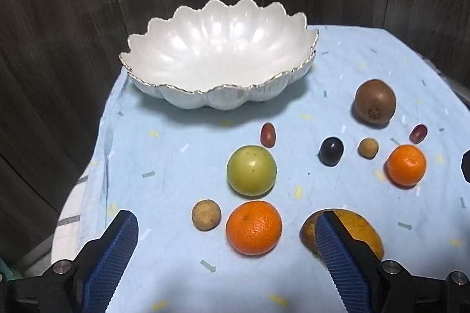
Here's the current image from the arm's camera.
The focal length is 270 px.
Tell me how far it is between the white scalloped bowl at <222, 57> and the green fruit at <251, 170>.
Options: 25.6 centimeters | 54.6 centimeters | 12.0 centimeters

25.6 centimeters

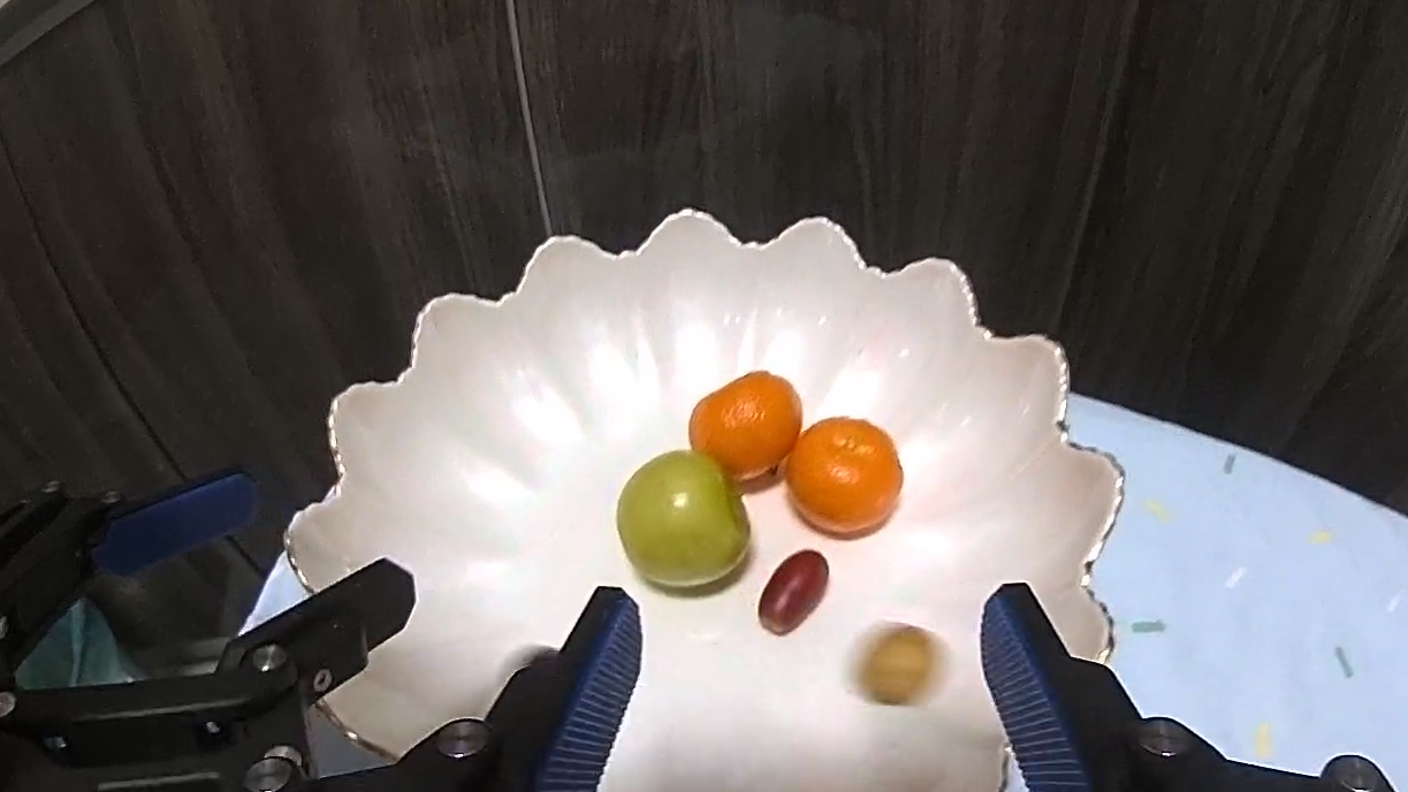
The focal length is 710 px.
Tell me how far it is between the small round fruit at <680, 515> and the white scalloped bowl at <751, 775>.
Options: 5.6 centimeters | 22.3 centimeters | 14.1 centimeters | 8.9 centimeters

8.9 centimeters

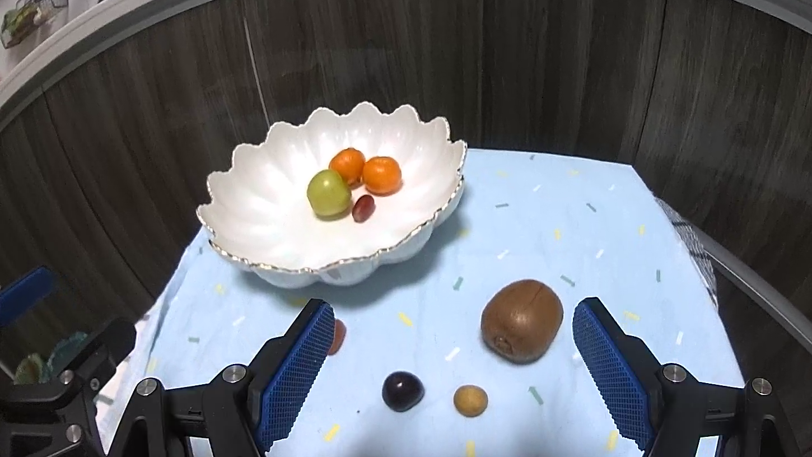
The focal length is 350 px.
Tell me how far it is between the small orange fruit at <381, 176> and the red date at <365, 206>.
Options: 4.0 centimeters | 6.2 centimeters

4.0 centimeters

